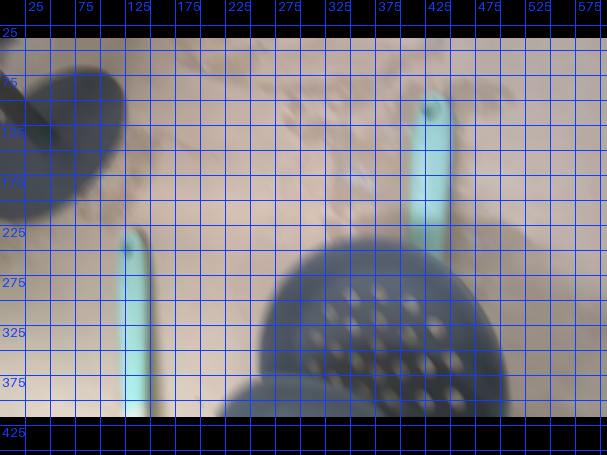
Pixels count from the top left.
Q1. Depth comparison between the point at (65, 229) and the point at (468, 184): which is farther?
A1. The point at (65, 229)

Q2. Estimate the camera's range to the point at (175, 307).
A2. 0.282 metres

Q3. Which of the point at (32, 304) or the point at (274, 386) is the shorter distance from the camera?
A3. The point at (274, 386)

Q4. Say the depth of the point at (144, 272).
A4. 0.291 metres

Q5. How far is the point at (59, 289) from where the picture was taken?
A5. 0.308 metres

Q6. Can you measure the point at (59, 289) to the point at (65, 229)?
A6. 0.046 metres

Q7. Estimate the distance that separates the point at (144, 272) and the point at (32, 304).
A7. 0.090 metres

